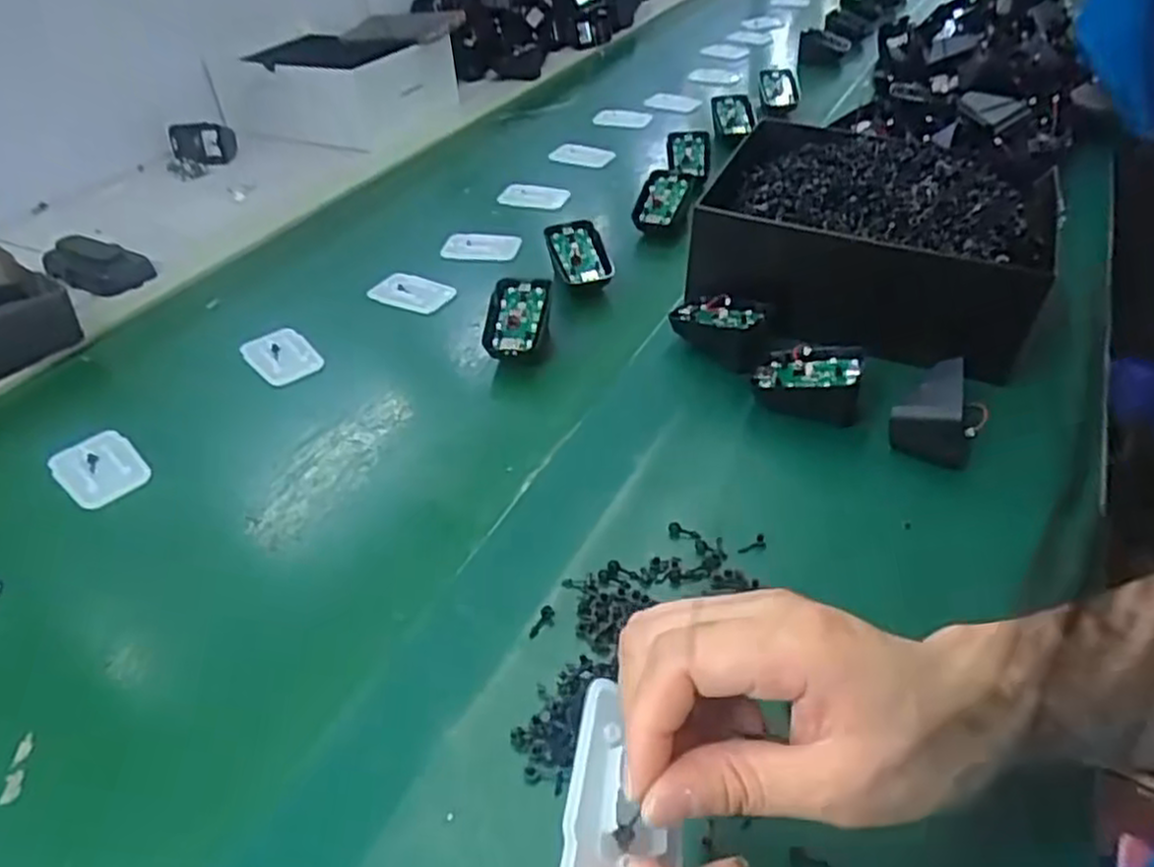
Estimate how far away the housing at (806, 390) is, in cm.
49.6
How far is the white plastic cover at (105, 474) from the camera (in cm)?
48.7
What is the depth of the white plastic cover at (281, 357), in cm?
57.4
